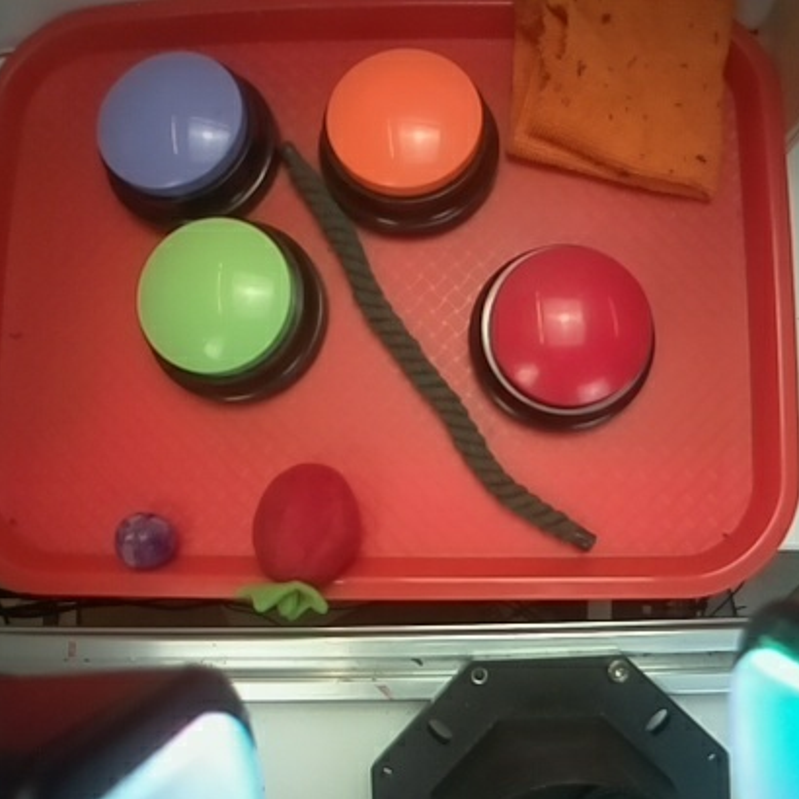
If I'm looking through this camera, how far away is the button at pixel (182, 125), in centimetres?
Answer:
28.6 cm.
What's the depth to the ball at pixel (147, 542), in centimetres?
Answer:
28.1 cm.
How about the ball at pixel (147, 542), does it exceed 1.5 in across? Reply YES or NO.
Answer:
NO.
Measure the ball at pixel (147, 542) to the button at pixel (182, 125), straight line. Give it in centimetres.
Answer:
19.2 cm.
